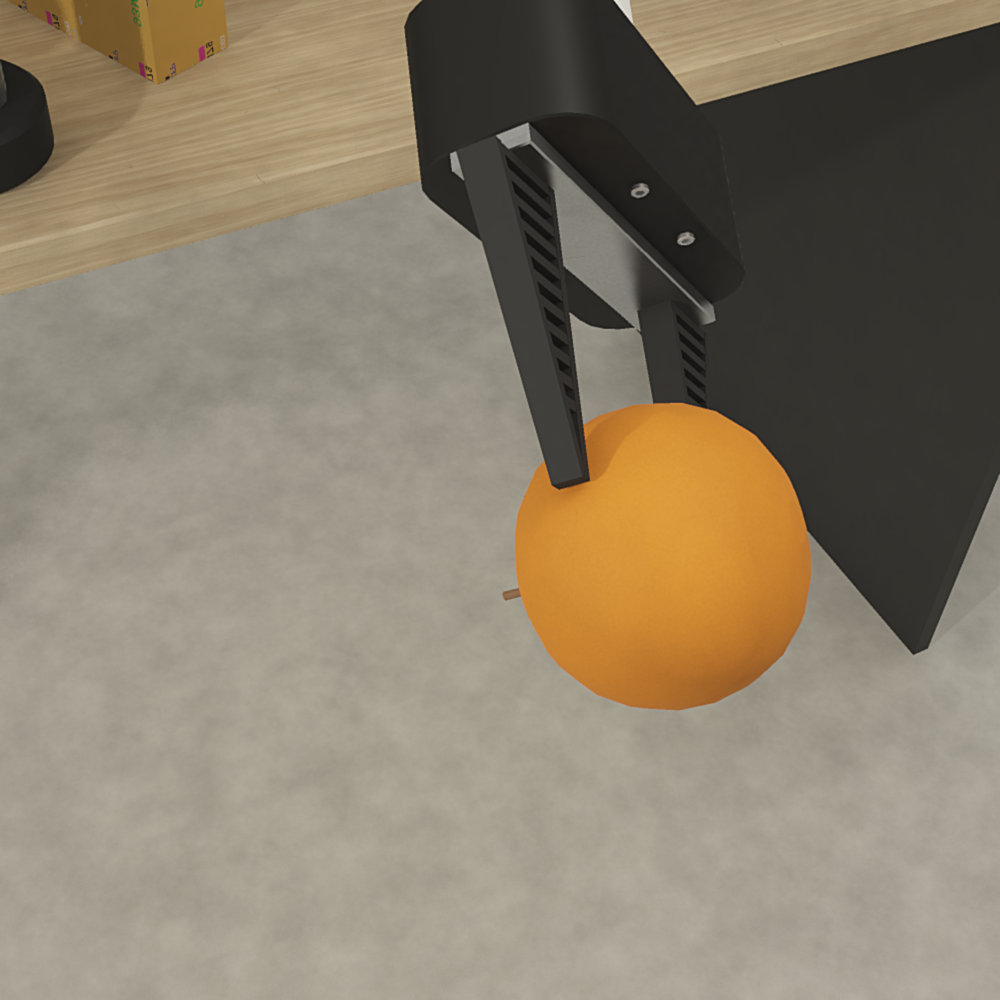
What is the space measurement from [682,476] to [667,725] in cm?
124.7

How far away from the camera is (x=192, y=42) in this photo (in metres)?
0.899

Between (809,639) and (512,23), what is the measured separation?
135.1 centimetres

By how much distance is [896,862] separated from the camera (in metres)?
1.497

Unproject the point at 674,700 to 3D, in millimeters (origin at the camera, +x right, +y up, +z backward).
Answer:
(44, -51, -392)

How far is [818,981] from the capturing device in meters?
1.411

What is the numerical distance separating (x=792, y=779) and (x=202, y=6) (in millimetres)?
988

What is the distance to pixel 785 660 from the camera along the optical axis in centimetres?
165.5

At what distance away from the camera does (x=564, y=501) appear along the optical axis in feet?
1.259

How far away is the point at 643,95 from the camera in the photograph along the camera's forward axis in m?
0.423

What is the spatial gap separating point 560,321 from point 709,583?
76 mm

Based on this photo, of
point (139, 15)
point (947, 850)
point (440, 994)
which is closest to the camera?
point (139, 15)

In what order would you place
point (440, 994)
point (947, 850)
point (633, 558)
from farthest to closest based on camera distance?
point (947, 850) > point (440, 994) > point (633, 558)

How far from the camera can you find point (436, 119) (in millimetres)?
399

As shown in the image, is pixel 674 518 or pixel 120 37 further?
pixel 120 37

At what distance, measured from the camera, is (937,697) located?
163.1 cm

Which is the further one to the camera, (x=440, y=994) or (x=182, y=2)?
(x=440, y=994)

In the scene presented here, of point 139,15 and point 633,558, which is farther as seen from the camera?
point 139,15

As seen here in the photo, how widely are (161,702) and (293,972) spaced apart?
13.00 inches

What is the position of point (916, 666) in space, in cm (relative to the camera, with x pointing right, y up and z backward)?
(44.5, -17.8, -165.7)

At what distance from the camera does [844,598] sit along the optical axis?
1716mm

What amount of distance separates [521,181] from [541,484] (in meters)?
0.076

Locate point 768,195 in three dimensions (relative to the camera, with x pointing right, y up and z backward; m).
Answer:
(0.283, 0.321, -1.633)
